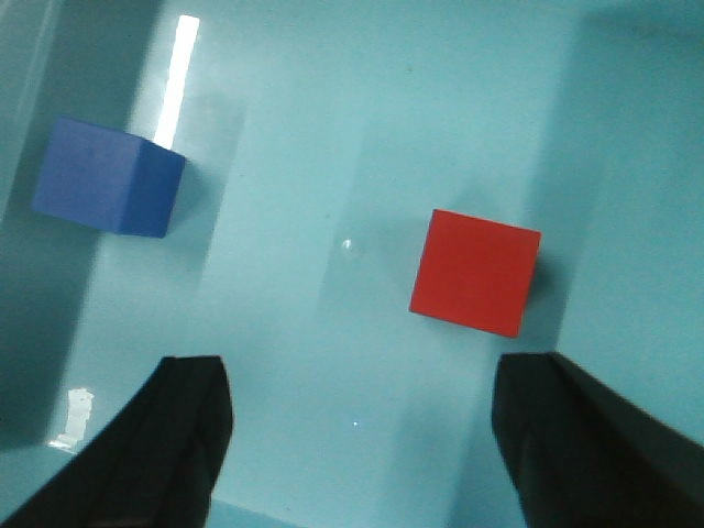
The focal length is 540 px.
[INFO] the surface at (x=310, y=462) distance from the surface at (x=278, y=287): 0.073 m
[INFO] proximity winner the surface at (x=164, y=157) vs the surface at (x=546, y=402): the surface at (x=546, y=402)
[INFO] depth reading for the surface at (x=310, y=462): 0.224 m
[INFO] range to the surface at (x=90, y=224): 0.201 m
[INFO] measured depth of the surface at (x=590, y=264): 0.220 m
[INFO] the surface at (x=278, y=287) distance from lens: 0.230 m
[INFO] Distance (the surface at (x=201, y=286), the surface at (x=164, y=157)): 0.056 m
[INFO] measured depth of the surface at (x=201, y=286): 0.232 m
